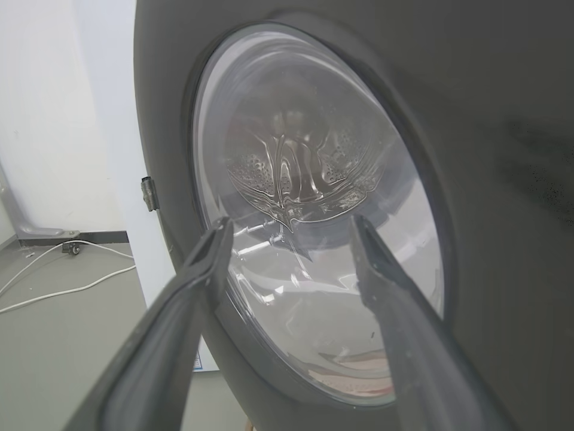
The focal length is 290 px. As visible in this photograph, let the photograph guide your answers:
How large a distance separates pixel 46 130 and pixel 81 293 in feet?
1.750

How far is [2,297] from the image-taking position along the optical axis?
886mm

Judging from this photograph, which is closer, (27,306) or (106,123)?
(106,123)

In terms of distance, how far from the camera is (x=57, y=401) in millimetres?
608

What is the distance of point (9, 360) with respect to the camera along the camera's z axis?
0.697m

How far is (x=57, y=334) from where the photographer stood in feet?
2.504

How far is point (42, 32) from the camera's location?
2.632 feet

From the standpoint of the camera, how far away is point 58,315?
0.826 m

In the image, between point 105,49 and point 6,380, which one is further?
point 6,380

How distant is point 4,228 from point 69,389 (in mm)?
733

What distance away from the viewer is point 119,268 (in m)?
1.010

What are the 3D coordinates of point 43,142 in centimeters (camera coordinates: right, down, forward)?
(-79.6, -23.8, 95.3)

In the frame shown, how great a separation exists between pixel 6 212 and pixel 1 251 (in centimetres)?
13.6

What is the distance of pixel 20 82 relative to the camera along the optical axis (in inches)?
33.92

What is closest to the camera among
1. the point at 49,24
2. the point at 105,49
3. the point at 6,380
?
the point at 105,49

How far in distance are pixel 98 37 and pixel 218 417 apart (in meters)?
0.651

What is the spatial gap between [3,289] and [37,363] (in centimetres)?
39.7

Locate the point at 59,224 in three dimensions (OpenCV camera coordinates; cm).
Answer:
(-84.7, 3.2, 110.0)

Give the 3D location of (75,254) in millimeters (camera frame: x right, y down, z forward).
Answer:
(-774, 143, 1083)

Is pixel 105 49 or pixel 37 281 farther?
pixel 37 281

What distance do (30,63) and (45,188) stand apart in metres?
0.413

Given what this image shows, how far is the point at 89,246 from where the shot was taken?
1125mm

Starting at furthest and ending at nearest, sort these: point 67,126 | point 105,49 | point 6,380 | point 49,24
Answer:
point 67,126
point 49,24
point 6,380
point 105,49
